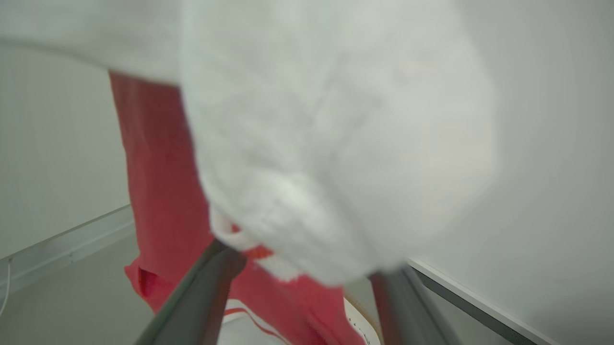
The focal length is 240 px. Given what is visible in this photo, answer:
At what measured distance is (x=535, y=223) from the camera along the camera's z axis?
0.392 meters

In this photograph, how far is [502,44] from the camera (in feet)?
1.084

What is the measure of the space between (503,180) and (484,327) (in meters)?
0.366

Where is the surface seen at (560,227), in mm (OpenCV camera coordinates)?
(429, 60, 366)

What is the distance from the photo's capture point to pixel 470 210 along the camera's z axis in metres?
0.465

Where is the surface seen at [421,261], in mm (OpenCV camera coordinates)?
(306, 184, 603)

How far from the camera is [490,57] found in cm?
34.8

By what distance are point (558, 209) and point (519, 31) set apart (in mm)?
285

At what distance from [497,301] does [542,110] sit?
1.357 ft

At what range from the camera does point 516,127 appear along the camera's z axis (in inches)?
14.14

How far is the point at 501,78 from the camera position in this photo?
34.8 cm

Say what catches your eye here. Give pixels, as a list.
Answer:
- basket (358, 322)

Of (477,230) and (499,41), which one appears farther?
(477,230)

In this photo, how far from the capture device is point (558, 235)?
0.372 meters

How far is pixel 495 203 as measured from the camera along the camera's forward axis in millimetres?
427

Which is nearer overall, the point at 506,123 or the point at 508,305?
the point at 506,123

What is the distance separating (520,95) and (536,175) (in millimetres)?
133

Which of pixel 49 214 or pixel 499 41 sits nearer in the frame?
pixel 499 41
